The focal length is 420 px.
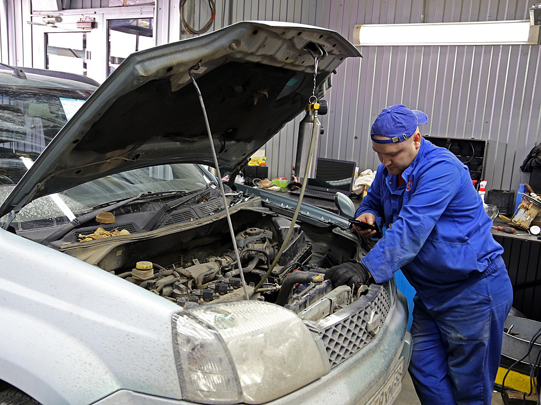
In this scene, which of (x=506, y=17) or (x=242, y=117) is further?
(x=506, y=17)

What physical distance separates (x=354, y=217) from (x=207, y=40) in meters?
1.51

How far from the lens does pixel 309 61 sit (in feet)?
5.98

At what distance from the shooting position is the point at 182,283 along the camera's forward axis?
185cm

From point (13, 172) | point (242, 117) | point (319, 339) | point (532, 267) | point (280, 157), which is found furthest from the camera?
point (280, 157)

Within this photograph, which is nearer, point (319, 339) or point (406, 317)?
point (319, 339)

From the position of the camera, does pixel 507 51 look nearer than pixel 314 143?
No

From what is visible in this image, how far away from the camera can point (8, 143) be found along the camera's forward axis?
6.16 ft

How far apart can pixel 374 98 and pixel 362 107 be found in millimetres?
203

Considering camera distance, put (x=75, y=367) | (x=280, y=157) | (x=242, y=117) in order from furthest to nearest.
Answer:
1. (x=280, y=157)
2. (x=242, y=117)
3. (x=75, y=367)

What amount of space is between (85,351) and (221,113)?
1.30 metres

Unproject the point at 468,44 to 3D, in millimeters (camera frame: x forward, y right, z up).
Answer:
(4840, 2292, 1833)

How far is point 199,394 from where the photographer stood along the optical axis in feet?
3.55

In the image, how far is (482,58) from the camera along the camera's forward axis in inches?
190

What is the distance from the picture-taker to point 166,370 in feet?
3.59

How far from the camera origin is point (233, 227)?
2.60 metres

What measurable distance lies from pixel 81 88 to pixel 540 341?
3.62 meters

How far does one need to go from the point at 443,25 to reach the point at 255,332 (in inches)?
192

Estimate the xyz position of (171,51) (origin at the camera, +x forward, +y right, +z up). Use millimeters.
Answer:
(1373, -324, 496)

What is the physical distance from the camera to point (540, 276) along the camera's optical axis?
4.43 metres

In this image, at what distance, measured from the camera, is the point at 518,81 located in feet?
15.4

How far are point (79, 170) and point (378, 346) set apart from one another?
139cm

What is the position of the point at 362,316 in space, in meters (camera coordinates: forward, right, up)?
(1.58, 0.35, -0.43)
